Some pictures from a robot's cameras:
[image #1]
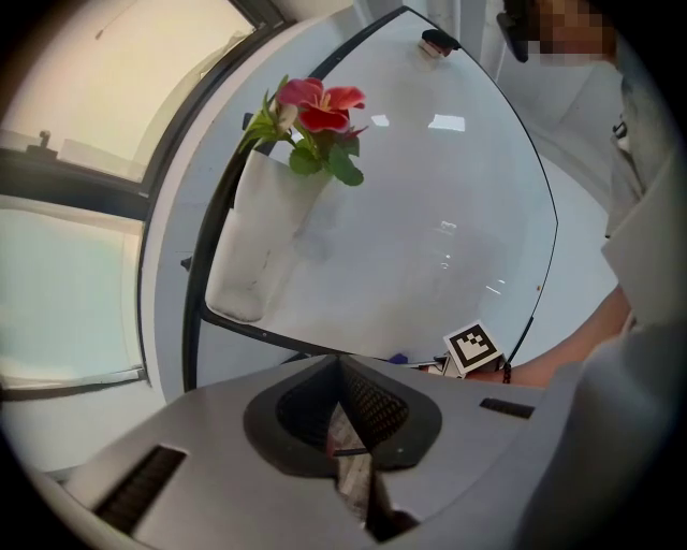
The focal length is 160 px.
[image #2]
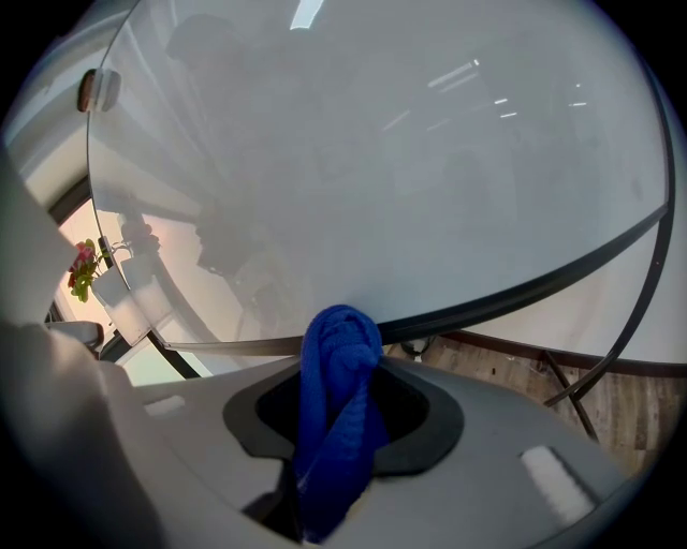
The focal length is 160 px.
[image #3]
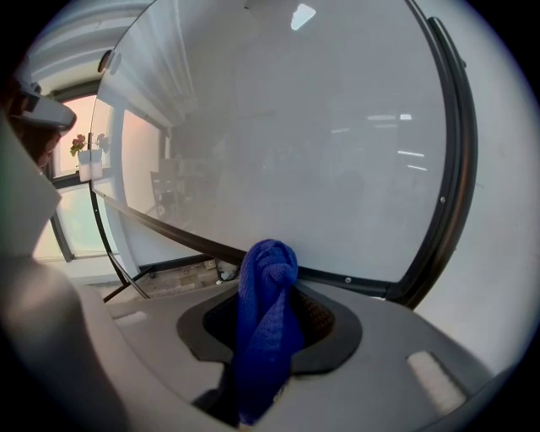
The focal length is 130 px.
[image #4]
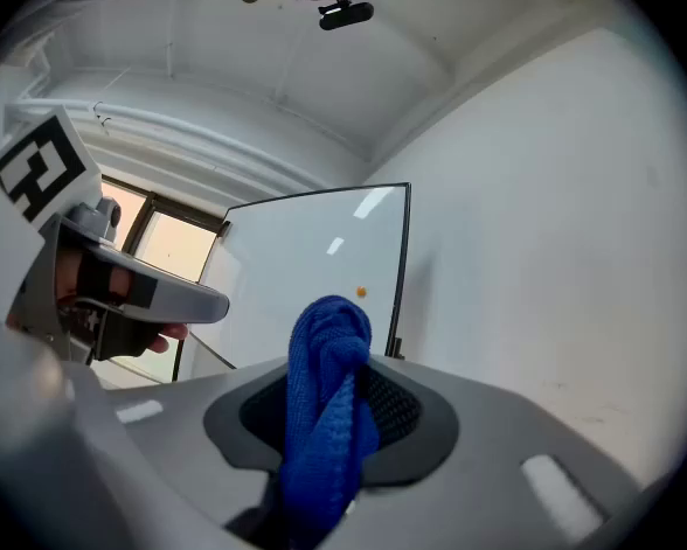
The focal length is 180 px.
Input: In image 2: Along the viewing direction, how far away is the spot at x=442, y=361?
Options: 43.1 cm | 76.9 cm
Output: 76.9 cm
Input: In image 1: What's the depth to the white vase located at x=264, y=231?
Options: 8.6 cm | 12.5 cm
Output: 12.5 cm
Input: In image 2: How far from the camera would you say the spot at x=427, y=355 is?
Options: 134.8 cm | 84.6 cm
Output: 84.6 cm
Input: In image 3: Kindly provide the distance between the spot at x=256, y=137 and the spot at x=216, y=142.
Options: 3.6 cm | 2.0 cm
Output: 3.6 cm
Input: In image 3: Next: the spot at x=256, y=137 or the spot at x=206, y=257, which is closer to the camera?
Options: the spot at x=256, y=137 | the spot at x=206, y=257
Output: the spot at x=256, y=137
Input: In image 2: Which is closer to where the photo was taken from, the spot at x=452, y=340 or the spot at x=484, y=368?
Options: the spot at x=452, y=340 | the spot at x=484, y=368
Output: the spot at x=484, y=368
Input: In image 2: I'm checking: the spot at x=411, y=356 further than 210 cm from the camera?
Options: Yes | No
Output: No
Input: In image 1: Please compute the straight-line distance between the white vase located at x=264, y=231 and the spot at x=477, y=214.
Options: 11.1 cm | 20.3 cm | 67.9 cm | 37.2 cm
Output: 37.2 cm
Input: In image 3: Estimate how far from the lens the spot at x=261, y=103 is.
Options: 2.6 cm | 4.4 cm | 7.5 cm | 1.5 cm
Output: 7.5 cm
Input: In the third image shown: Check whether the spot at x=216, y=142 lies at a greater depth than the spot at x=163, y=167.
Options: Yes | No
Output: No
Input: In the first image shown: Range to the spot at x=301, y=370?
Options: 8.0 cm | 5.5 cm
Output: 8.0 cm
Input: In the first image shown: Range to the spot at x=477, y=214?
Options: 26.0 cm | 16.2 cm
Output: 26.0 cm
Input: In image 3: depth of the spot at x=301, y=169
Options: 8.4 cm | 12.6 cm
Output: 8.4 cm
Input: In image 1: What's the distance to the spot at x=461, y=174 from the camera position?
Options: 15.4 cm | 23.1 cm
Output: 23.1 cm
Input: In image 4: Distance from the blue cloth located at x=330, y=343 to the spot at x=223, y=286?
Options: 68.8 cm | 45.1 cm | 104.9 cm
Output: 104.9 cm
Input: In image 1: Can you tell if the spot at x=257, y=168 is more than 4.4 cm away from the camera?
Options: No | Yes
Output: Yes
